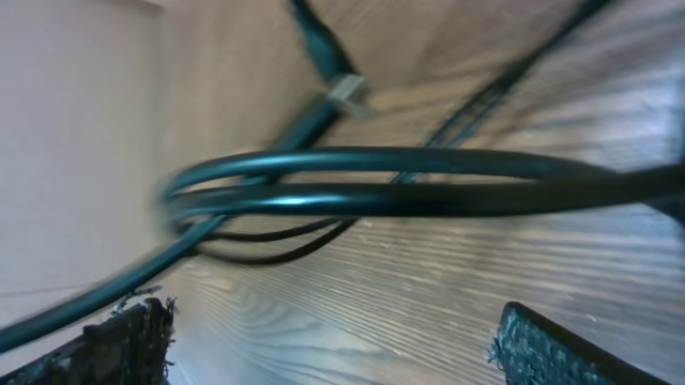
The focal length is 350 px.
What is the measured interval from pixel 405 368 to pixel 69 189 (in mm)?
788

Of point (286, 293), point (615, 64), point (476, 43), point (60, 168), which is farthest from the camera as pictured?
point (60, 168)

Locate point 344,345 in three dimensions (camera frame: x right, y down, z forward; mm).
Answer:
(3, 113, 252)

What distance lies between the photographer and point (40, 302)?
2.183ft

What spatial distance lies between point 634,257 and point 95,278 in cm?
87.2

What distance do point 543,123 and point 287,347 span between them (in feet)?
0.917

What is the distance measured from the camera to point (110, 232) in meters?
0.744

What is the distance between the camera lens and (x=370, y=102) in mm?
230

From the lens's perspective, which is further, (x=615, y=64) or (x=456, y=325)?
(x=456, y=325)

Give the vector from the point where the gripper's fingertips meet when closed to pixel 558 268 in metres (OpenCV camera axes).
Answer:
(0.090, -0.003, 0.046)

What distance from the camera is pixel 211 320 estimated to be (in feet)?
1.626

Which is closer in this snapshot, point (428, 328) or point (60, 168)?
point (428, 328)

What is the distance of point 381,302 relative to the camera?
22.2cm

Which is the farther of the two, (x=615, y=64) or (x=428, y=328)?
(x=428, y=328)

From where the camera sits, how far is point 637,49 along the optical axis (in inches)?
4.76

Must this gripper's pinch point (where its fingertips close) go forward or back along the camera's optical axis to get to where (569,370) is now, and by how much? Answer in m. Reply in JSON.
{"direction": "back", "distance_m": 0.027}

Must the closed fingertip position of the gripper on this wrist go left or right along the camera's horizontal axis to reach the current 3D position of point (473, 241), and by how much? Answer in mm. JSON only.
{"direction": "right", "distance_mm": 66}

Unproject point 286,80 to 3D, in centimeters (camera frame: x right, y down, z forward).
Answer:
(-4.9, -10.2, 32.1)

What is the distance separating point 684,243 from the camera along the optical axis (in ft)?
0.366

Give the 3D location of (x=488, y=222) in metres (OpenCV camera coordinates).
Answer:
(0.071, 0.015, 0.164)

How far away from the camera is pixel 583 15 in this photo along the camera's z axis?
134mm

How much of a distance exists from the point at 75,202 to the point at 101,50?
0.336 meters

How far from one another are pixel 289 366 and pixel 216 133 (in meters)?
0.313

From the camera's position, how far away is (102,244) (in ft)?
2.405

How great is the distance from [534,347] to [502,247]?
0.281 ft

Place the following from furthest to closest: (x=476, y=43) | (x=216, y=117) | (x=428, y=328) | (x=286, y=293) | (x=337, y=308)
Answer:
(x=216, y=117) → (x=286, y=293) → (x=337, y=308) → (x=428, y=328) → (x=476, y=43)

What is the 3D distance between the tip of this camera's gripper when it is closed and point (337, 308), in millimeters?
172
